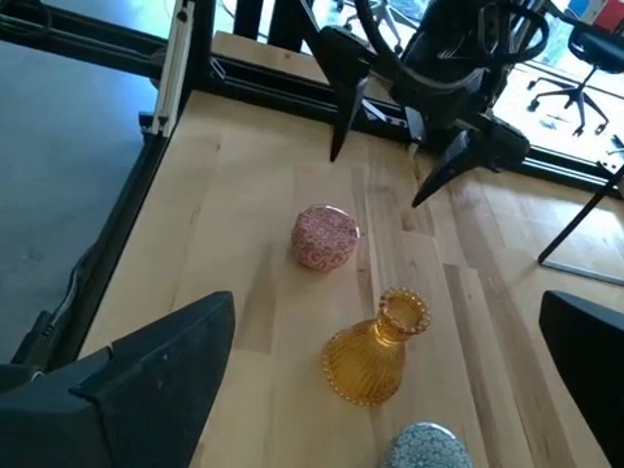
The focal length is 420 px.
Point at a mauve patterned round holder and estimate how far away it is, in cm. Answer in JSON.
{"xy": [326, 232], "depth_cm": 39.8}
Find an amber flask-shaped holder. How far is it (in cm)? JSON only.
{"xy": [364, 355], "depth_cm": 33.0}
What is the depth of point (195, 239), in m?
0.394
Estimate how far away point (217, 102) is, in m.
0.549
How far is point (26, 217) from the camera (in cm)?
124.7
